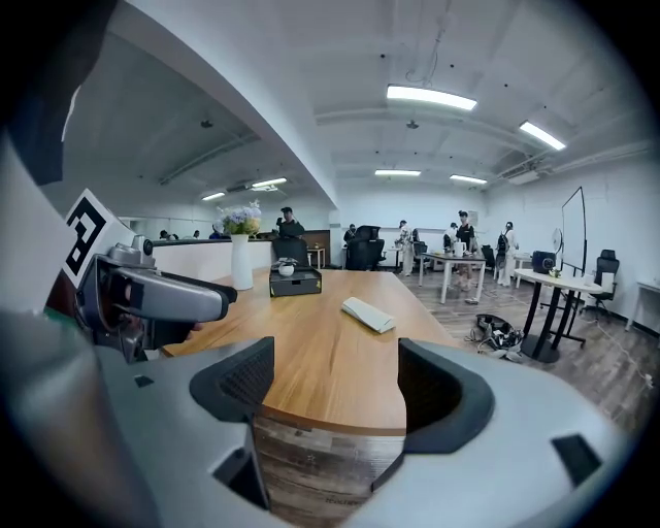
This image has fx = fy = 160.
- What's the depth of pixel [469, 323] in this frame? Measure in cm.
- 154 cm.
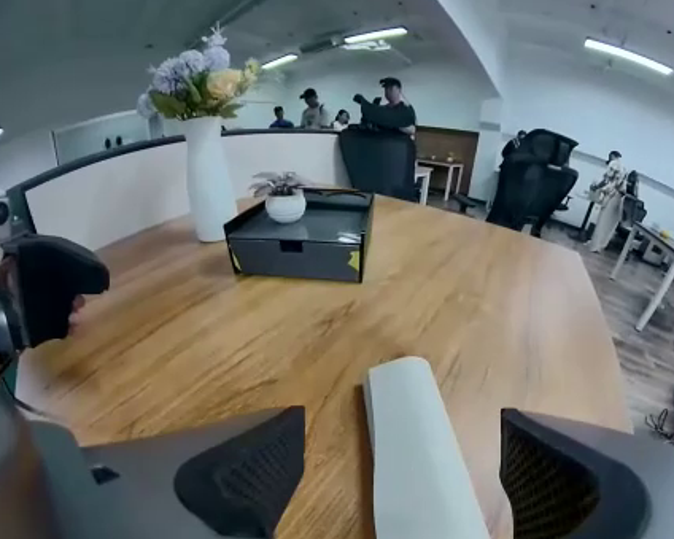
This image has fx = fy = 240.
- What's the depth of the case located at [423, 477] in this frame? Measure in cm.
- 11 cm.
